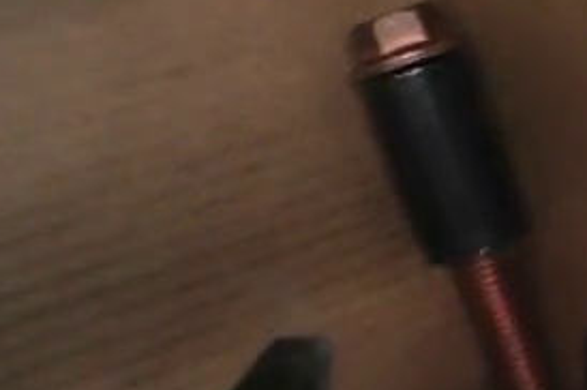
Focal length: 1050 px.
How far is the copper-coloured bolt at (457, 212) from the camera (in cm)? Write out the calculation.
Real span ≈ 1.8 cm
Endpoints: (413, 230), (517, 189)
Span in pixels = √((517 - 413)² + (230 - 189)²) = 112 px
Depth = focal length × real span / span in pixels = 1050 × 1.8 / 112 = 16.9 cm
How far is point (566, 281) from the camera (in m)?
0.167
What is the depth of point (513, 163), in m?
0.172
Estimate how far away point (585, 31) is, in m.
0.140
